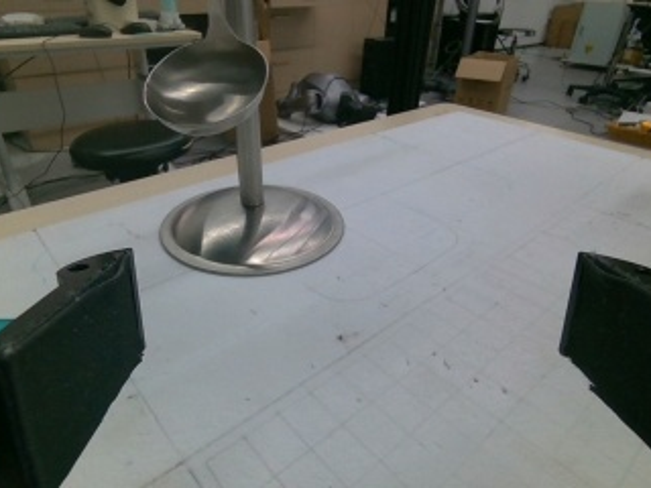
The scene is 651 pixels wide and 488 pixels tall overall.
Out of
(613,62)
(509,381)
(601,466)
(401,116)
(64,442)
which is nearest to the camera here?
(64,442)

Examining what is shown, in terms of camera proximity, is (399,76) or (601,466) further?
(399,76)

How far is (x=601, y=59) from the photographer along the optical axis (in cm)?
444.3

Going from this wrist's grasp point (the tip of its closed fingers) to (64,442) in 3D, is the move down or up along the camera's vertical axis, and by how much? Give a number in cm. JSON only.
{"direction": "down", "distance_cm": 2.2}

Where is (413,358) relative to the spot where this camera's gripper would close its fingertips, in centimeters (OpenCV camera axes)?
(4.4, 5.6, 13.1)

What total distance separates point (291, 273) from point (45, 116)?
180.1cm

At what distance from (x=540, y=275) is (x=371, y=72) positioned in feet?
10.273

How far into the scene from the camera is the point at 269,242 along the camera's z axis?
1.079 ft

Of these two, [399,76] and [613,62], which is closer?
[399,76]

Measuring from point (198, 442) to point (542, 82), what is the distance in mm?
4724

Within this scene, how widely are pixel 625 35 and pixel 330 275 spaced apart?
4561mm

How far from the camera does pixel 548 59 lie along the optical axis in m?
5.011

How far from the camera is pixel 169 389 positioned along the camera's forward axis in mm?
220

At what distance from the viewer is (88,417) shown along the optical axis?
7.0 cm

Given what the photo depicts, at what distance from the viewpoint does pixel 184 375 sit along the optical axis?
8.99 inches

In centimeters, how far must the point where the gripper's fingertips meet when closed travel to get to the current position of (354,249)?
22.6

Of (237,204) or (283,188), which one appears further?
(283,188)

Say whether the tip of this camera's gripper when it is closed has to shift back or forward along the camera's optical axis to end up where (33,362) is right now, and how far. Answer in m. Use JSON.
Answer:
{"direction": "back", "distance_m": 0.056}

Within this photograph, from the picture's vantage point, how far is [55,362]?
0.206 ft

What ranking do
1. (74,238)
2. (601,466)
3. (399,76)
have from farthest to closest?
(399,76)
(74,238)
(601,466)

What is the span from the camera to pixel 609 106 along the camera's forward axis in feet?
11.180

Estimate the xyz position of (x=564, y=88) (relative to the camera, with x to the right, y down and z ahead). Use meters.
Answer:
(2.088, -1.363, 3.929)

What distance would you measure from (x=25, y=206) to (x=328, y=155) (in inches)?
60.95

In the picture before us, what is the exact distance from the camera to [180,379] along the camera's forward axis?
22.6 centimetres

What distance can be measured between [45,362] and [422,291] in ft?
0.851

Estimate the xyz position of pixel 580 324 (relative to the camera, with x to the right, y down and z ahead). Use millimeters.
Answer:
(52, 16, 92)

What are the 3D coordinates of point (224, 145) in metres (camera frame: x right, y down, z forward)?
(-0.555, -0.542, 2.405)
